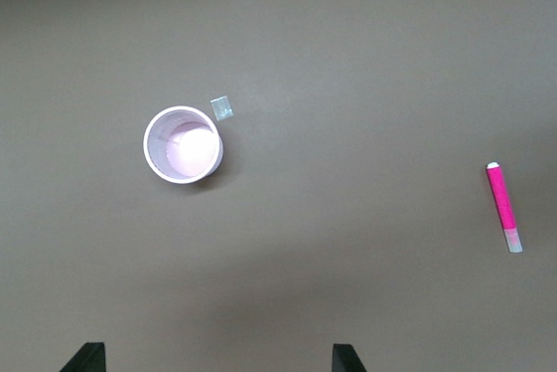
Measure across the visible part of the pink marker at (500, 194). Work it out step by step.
Real span ≈ 13.5 cm
Edges: (491, 162), (516, 252)
Span in pixels = √((516 - 491)² + (252 - 162)²) = 93 px
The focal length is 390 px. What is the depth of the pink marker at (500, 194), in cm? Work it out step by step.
Depth = focal length × real span / span in pixels = 390 × 13.5 / 93 = 56.6 cm
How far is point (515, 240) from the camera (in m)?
0.540
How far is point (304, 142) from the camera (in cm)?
53.9
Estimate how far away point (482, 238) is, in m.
0.545
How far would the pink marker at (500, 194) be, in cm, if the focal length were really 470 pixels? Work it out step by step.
Depth = focal length × real span / span in pixels = 470 × 13.5 / 93 = 68.2 cm
